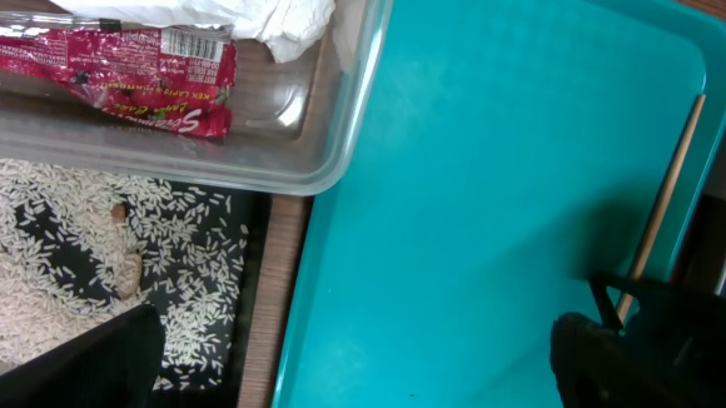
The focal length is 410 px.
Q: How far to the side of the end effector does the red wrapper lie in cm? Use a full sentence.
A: The side offset from the fingertips to the red wrapper works out to 11.6 cm to the left.
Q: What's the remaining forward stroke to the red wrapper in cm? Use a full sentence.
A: Depth-wise, along the approach, the red wrapper lies in front of the fingers by 15.9 cm.
